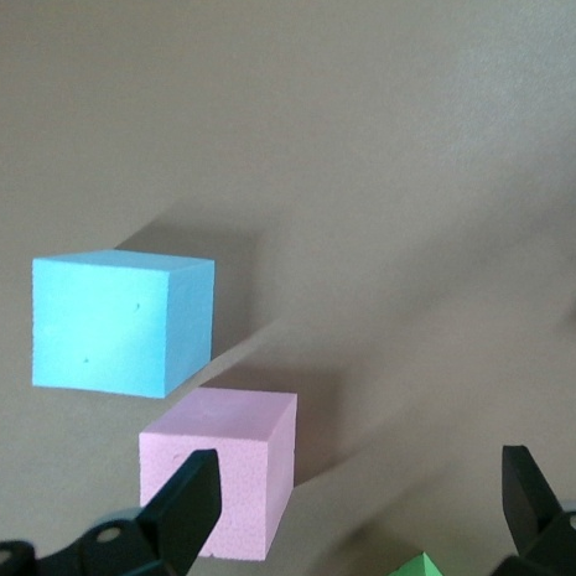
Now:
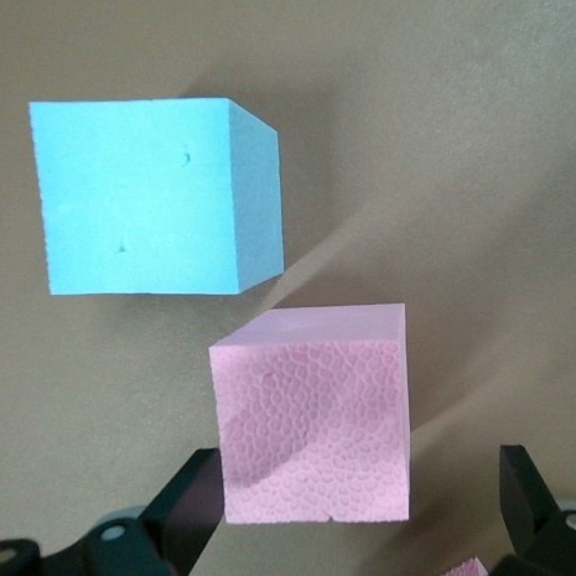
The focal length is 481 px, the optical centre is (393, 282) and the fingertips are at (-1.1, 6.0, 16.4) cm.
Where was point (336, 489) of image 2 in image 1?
[216, 536]
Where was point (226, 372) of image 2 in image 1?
[148, 451]
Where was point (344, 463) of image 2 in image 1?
[224, 519]
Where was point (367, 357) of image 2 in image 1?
[244, 451]
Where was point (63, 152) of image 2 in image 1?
[53, 293]
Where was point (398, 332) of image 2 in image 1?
[272, 431]
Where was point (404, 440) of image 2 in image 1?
[267, 506]
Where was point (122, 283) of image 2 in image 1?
[83, 382]
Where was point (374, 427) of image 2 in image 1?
[246, 497]
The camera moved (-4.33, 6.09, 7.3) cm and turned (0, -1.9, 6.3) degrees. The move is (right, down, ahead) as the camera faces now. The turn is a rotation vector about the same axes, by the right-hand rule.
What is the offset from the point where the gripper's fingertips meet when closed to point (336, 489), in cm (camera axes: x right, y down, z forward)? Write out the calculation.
Same point in image 1: (216, 536)
Lens distortion: small
Corrected for the turn = (216, 536) rotated by (0, 1.9, -6.3) degrees = (262, 550)
Disparity in x = 262 - 336 = -74 px
Pixels from centre = 262 - 393 = -131 px
Depth = (focal length * move right - pixels from centre * move ahead) / disparity = (481 * (-4.33) - (-131) * 7.3) / (-74) = (-2082.73 - (-956.3)) / (-74) = -1126.43 / (-74) = 15.2 cm
Right of the camera = (x - centre x) * depth / focal length = (336 - 393) * 15.2 / 481 = -1.8 cm
Down from the camera = (y - centre y) * depth / focal length = (489 - 282) * 15.2 / 481 = 6.5 cm
Offset = (right, down, depth) - fingertips = (-1.8, 6.5, 15.2) - (-1.1, 6.0, 16.4) = (-0.7, 0.5, -1.2) cm
Between the fingers? yes
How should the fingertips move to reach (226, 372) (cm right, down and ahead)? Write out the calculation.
Same point in image 1: (148, 451)
Lens distortion: small
Corrected for the turn = (148, 451) rotated by (0, 1.9, -6.3) degrees = (187, 473)
Disparity in y = 473 - 372 = 101 px
Pixels from centre = 473 - 282 = 191 px
Depth = (focal length * move down - pixels from centre * move ahead) / disparity = (481 * 6.09 - 191 * 7.3) / 101 = (2929.29 - 1394.3) / 101 = 1534.99 / 101 = 15.2 cm
Right of the camera = (x - centre x) * depth / focal length = (226 - 393) * 15.2 / 481 = -5.3 cm
Down from the camera = (y - centre y) * depth / focal length = (372 - 282) * 15.2 / 481 = 2.8 cm
Offset = (right, down, depth) - fingertips = (-5.3, 2.8, 15.2) - (-1.1, 6.0, 16.4) = (-4.2, -3.2, -1.2) cm
Between the fingers? no
